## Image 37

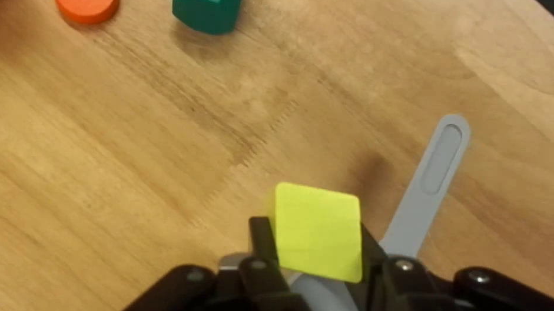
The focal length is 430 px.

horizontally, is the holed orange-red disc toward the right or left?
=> left
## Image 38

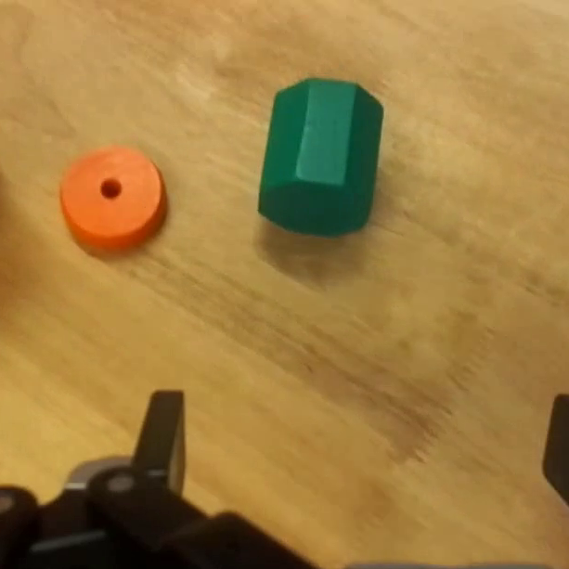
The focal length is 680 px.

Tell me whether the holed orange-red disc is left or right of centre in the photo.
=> left
